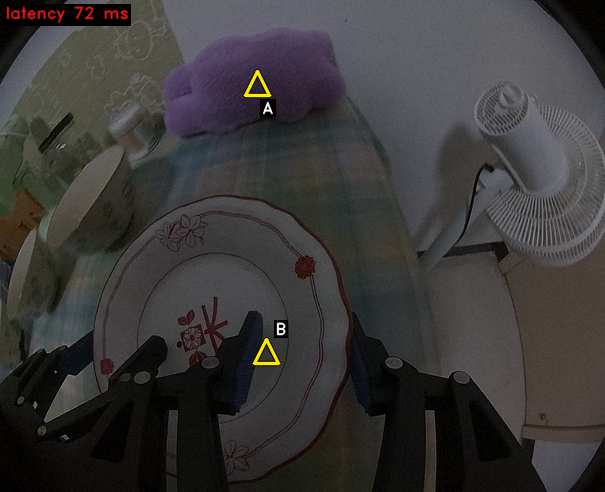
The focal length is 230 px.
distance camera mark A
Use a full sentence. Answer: The distance between the lens and mark A is 18.9 cm.
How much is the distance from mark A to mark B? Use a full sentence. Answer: distance from mark A to mark B is roughly 24.5 cm
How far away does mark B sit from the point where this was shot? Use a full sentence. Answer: Looking through the camera, mark B is about 12.2 cm away.
